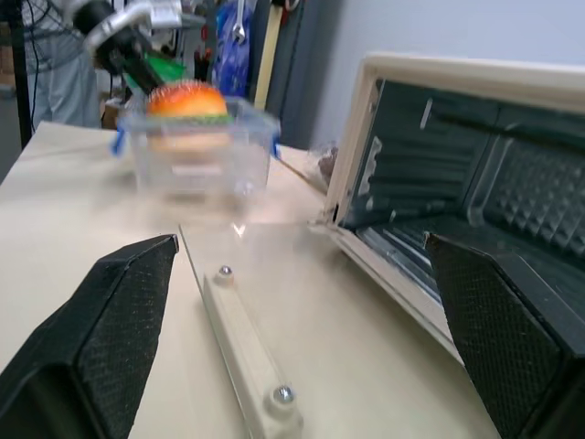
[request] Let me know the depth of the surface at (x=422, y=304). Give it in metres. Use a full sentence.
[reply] The surface at (x=422, y=304) sits 0.252 m from the camera.
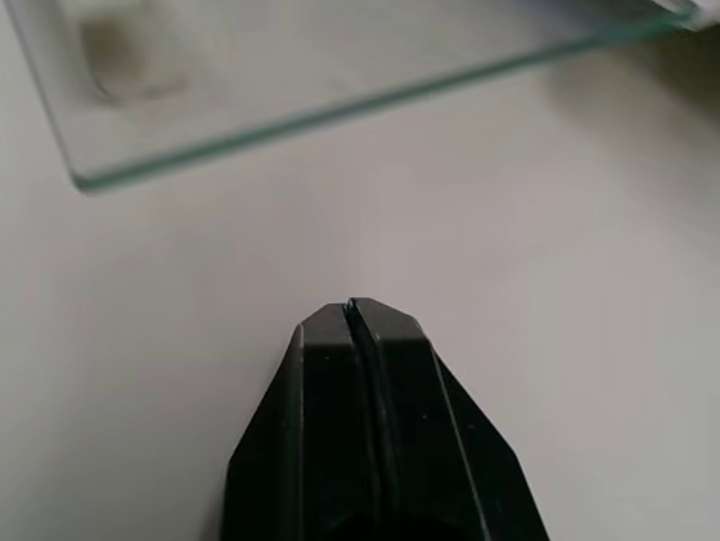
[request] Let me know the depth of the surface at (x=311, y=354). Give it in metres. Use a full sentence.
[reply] The surface at (x=311, y=354) sits 0.073 m from the camera.
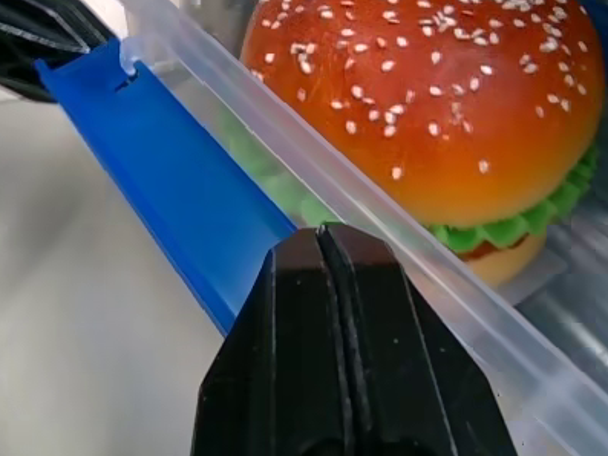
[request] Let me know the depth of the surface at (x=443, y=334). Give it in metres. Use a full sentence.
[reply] The surface at (x=443, y=334) sits 0.070 m from the camera.
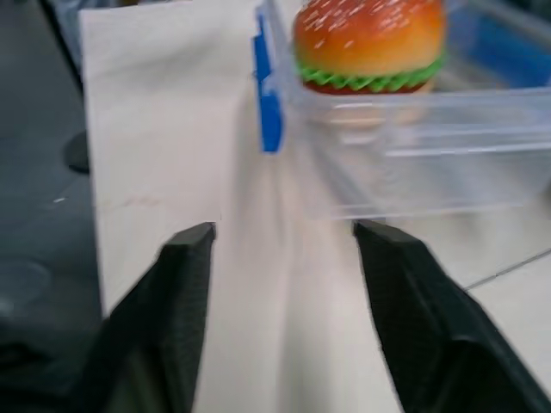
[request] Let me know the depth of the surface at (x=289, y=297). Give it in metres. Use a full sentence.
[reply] The surface at (x=289, y=297) sits 0.173 m from the camera.
